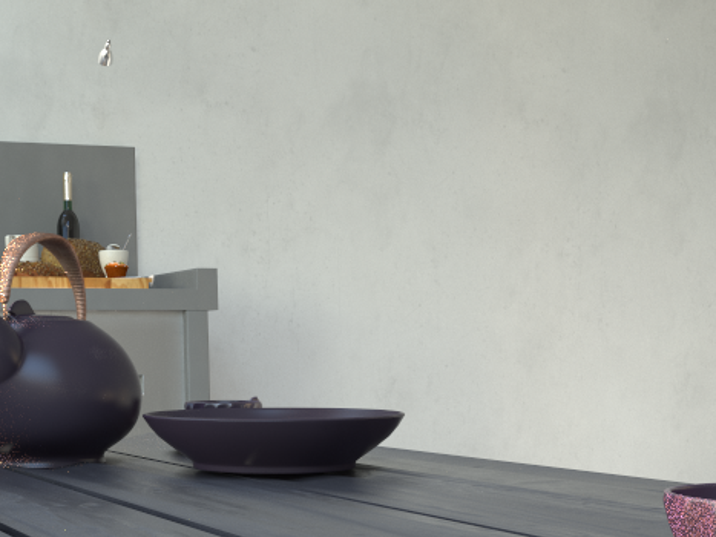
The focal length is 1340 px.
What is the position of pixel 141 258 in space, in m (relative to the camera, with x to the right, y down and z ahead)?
(-0.60, -0.03, 3.72)

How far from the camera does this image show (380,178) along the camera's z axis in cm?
411

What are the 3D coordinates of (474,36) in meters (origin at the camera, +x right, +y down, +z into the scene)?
(0.35, -0.72, 4.30)

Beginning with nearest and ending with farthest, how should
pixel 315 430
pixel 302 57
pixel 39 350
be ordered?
pixel 315 430 → pixel 39 350 → pixel 302 57

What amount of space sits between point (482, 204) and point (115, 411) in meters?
3.10

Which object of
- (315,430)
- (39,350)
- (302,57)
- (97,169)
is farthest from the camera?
(302,57)

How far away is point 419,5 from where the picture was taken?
4.22 meters

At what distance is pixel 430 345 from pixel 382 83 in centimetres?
80

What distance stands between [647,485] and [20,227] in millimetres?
2713

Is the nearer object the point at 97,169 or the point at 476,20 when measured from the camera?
the point at 97,169

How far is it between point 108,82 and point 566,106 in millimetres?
1536

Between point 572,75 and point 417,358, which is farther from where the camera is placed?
point 572,75

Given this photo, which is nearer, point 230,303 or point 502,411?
point 230,303

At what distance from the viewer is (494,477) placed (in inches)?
44.7

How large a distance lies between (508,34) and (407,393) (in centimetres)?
119

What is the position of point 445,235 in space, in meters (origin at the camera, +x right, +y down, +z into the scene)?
(0.25, -0.10, 4.20)

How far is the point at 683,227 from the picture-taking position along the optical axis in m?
4.64

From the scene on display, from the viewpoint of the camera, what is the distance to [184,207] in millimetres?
3790

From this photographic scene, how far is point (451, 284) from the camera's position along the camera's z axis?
420 centimetres

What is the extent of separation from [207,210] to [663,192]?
1.61 m

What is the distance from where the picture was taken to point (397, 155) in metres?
4.14

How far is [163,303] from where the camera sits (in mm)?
3133

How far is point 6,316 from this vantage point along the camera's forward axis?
4.11 ft
